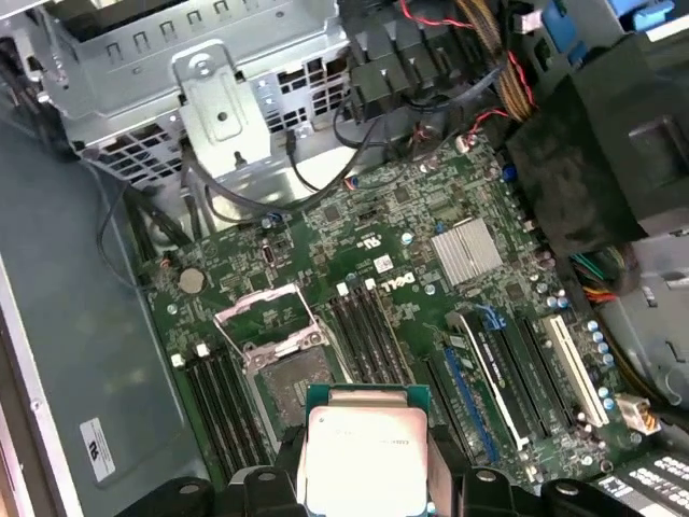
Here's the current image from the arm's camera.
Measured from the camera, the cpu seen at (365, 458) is 5.5 inches away.
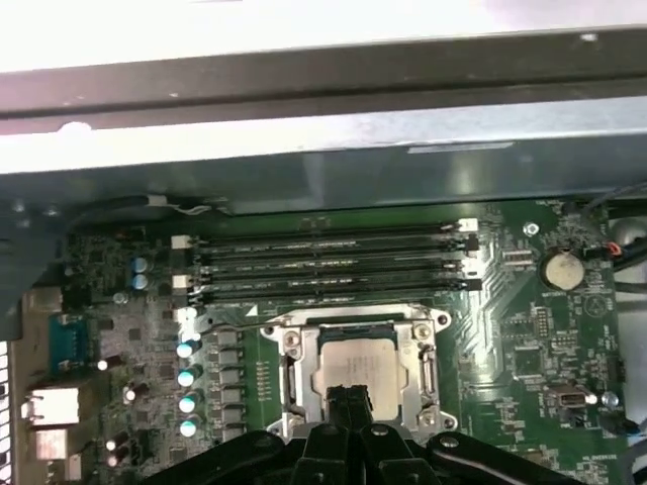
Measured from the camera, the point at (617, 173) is 6.3 inches away.
